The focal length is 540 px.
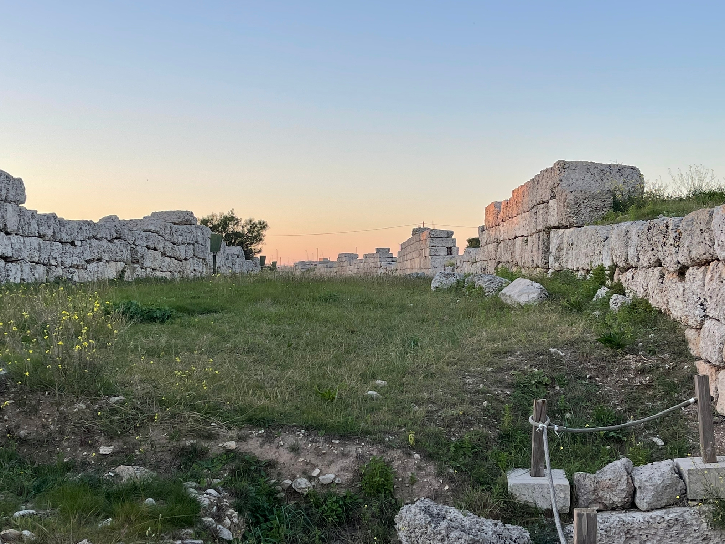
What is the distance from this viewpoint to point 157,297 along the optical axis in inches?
394

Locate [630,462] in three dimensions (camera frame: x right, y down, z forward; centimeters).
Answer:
(221, 157, 446)

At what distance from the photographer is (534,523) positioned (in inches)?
165

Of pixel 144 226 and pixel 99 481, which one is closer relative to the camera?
pixel 99 481

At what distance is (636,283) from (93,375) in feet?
22.7

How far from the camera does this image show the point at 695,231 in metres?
5.98

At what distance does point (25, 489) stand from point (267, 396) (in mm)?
2168

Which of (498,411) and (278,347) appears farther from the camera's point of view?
(278,347)

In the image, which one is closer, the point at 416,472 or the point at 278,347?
the point at 416,472

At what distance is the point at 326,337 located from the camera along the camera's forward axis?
7581 mm

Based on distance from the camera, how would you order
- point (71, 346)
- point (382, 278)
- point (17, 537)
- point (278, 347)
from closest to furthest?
point (17, 537), point (71, 346), point (278, 347), point (382, 278)

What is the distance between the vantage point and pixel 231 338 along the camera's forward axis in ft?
24.3

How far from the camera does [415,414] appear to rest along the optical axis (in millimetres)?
5208

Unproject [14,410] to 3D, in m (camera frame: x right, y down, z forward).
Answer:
(-3.06, 1.22, 4.76)

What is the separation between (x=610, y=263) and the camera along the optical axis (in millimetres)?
8528

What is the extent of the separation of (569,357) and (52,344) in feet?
18.6

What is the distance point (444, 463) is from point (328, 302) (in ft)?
19.4

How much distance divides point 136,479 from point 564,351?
4.91 meters

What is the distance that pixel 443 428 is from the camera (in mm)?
5028

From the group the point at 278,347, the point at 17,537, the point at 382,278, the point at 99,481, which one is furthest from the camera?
the point at 382,278

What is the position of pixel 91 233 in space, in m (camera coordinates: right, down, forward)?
(-6.37, -0.90, 12.73)

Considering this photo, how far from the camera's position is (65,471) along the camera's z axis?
417cm

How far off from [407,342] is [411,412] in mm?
2219
